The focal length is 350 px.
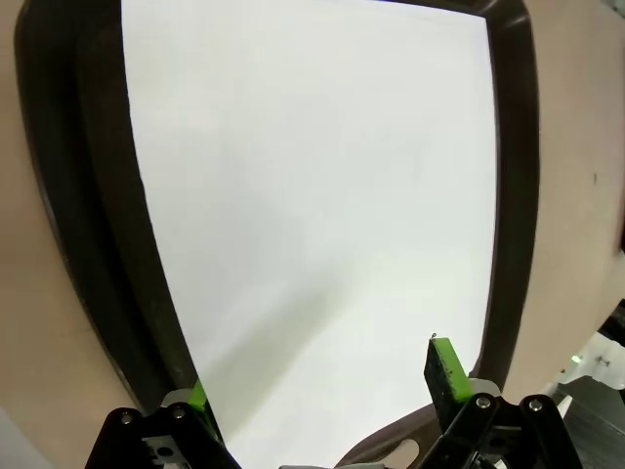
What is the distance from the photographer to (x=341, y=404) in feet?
0.79

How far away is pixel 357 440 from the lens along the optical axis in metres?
0.27

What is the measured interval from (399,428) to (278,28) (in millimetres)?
318

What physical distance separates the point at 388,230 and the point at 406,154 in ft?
0.15

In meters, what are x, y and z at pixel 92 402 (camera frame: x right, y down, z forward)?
(-0.126, 0.084, 0.155)

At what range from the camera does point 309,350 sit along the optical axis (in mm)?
208

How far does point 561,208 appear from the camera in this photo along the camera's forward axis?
0.31m

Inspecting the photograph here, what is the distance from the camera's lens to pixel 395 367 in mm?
253

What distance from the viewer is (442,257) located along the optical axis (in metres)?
0.24

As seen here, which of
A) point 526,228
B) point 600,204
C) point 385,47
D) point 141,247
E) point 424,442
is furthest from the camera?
point 600,204

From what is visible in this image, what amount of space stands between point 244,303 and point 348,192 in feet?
0.26

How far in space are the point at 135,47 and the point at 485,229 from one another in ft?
0.83

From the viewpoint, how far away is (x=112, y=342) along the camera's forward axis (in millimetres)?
148

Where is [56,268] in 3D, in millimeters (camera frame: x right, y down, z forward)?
(-119, 8, 129)

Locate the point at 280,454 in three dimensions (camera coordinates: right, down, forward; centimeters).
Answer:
(-2.8, 15.1, 23.1)

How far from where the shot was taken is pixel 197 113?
13.8 centimetres

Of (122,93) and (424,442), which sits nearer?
(122,93)

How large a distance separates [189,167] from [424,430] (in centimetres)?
31.8

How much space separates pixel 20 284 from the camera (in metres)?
0.12

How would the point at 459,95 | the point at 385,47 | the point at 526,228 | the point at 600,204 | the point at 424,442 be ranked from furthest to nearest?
1. the point at 600,204
2. the point at 424,442
3. the point at 526,228
4. the point at 459,95
5. the point at 385,47

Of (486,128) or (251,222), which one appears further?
(486,128)

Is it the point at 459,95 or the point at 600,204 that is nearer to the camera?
the point at 459,95

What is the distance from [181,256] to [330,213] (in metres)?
0.08
